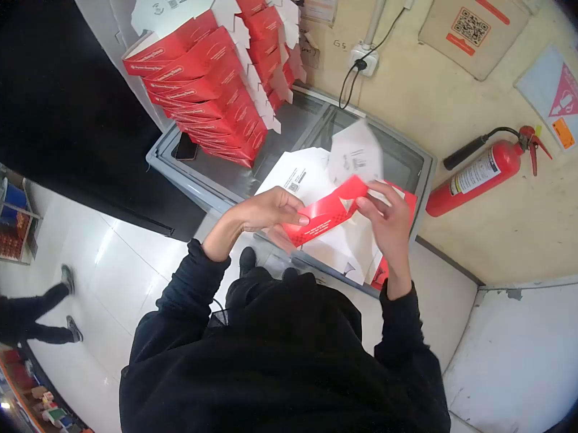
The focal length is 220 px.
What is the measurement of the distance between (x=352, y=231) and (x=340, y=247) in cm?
5.2

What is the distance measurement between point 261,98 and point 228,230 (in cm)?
34.8

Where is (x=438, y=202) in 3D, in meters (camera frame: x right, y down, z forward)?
(0.616, -0.058, 0.768)

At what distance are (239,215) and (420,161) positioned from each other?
0.690 meters

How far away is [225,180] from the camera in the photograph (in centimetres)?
132.9

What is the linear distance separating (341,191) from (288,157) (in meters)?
0.297

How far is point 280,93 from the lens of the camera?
0.614 meters

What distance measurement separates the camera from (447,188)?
0.708m

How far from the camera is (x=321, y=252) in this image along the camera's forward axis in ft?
1.782

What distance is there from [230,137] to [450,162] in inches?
28.37

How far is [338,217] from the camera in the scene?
1.184 ft

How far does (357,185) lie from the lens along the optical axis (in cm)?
33.8

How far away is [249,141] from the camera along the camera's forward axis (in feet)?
1.849

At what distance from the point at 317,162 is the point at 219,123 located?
0.283 m

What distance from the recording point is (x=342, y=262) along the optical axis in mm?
528

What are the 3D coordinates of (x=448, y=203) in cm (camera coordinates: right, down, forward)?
(64.1, -5.0, 73.1)

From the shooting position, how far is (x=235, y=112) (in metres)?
0.468

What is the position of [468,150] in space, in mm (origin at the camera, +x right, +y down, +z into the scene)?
(592, -216, 534)
